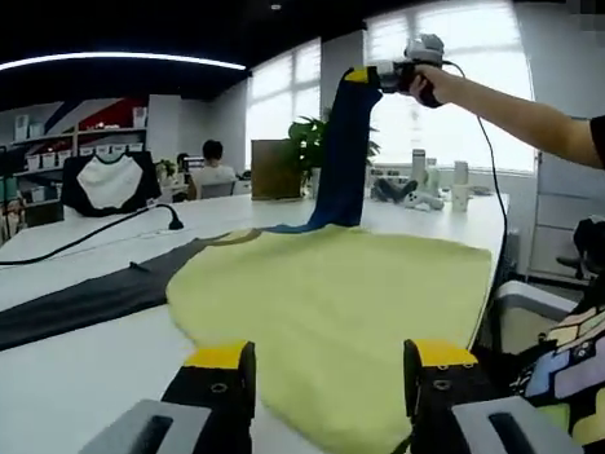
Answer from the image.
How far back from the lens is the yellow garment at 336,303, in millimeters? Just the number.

242

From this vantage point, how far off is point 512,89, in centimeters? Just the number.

156.3

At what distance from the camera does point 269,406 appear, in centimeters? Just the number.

12.6

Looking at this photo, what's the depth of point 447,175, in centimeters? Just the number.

212.6

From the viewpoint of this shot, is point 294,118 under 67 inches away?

no

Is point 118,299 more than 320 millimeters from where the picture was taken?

no

